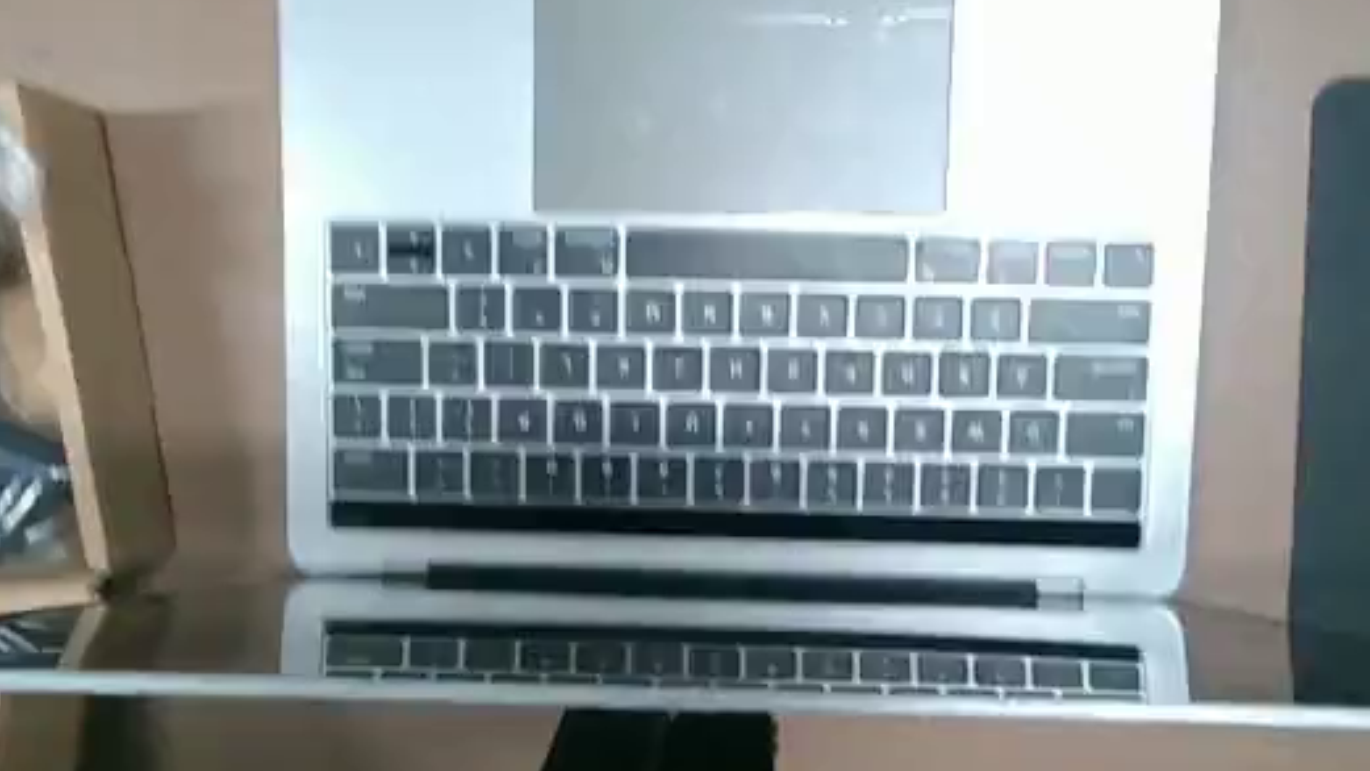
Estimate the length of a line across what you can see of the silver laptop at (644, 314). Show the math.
True size ≈ 30.3 cm
Endpoints: (288, 313), (1198, 318)
Size in pixels = √((1198 - 288)² + (318 - 313)²) = 910 px
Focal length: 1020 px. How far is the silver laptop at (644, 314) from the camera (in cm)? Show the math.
Depth = focal length × true size / size in pixels = 1020 × 30.3 / 910 = 34.0 cm
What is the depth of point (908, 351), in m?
0.337
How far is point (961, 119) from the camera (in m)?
0.329
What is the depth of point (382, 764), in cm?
36.1
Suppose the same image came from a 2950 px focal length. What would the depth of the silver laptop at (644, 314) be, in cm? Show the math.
Depth = focal length × true size / size in pixels = 2950 × 30.3 / 910 = 98.2 cm
